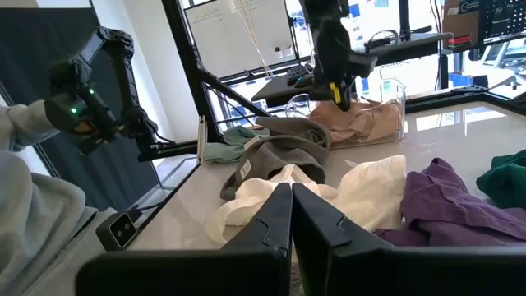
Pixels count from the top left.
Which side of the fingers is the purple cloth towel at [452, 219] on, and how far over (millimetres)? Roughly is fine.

Right 154 mm.

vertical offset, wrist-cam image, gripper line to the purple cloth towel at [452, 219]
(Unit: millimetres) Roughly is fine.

Down 85 mm.

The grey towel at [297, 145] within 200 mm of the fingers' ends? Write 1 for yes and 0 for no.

0

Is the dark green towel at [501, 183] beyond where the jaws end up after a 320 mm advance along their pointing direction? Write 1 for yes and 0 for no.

0

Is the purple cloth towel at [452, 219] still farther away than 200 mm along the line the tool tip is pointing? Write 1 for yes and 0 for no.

0

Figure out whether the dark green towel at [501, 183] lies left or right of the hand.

Right.

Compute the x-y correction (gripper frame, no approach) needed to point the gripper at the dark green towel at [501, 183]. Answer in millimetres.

Right 254 mm; down 86 mm.

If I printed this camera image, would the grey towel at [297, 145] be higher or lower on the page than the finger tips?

Higher.

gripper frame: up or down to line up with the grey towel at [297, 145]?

Down.

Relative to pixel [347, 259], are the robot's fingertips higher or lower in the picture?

Higher.

